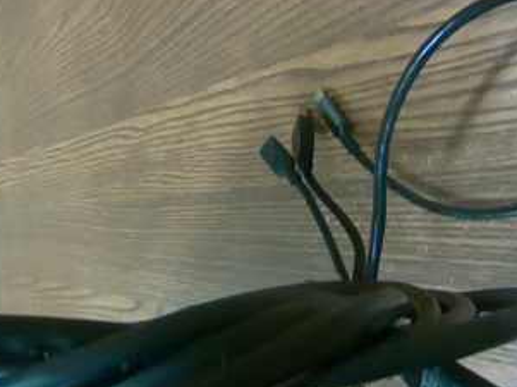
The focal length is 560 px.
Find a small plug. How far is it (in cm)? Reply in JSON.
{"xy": [275, 155], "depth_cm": 34.3}
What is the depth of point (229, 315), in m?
0.084
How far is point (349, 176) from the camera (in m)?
0.304
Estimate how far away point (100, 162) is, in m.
0.542
